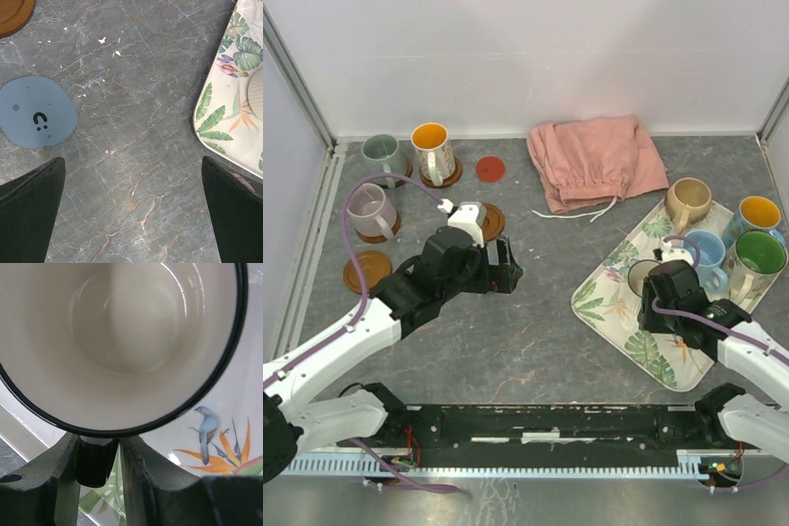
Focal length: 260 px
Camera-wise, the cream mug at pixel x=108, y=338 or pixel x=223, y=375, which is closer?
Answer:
the cream mug at pixel x=108, y=338
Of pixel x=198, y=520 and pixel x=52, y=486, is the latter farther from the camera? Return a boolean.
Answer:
true
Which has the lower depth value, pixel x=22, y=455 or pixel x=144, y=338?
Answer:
pixel x=144, y=338
